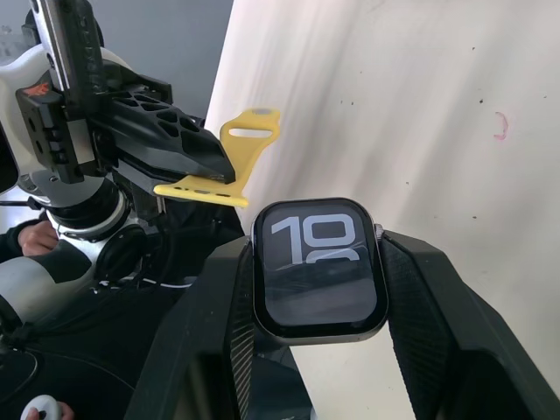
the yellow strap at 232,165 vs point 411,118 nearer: the yellow strap at 232,165
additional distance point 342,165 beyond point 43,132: 0.099 m
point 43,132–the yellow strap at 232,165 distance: 0.076 m
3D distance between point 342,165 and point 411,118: 0.063 m
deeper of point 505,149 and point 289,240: point 505,149
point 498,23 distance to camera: 0.141 m
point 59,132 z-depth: 0.135 m
